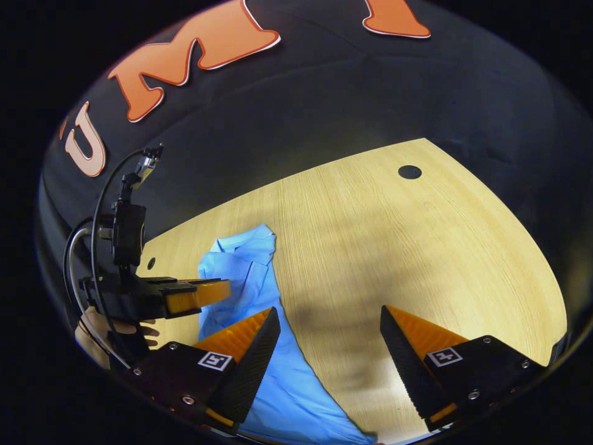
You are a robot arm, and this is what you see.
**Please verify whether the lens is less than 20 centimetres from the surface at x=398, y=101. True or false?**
False

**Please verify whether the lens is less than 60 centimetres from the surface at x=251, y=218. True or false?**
True

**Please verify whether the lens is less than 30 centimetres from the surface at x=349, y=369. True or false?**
True

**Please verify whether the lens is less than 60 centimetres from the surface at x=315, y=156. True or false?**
True

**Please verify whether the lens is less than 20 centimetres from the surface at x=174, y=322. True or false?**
False

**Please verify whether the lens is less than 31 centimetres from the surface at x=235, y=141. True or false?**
False

